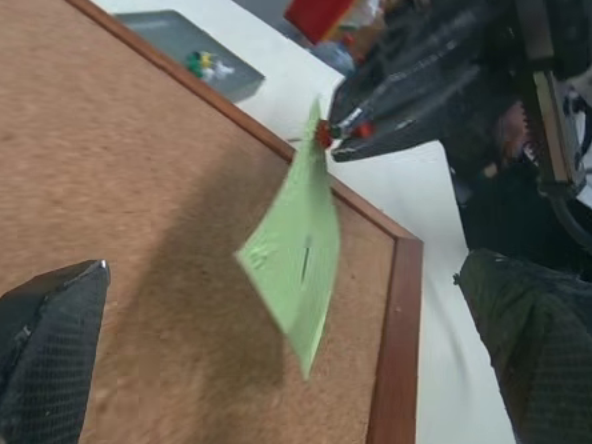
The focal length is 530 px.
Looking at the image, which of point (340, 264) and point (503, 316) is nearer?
point (503, 316)

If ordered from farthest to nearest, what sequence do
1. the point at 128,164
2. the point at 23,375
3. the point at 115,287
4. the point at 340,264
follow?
the point at 340,264 → the point at 128,164 → the point at 115,287 → the point at 23,375

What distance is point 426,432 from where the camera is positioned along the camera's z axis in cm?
21.1

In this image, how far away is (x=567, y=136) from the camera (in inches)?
6.59

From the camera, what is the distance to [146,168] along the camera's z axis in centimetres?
21.4

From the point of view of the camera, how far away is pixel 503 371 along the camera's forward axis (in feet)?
0.300

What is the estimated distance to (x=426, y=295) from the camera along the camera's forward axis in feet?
0.988

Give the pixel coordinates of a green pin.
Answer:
(195,66)

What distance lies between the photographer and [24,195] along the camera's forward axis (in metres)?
0.162

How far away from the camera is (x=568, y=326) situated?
74 millimetres

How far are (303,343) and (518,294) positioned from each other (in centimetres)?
8.0

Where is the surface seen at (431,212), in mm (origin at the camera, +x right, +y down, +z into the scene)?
(104, -7, 413)

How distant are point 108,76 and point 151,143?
0.053m

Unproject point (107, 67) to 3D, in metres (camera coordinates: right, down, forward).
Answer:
(-0.098, -0.081, 0.264)

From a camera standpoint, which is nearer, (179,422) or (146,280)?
(179,422)

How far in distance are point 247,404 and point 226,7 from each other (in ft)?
1.508

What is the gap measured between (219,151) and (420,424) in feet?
0.511

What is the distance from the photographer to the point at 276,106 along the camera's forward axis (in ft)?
1.309
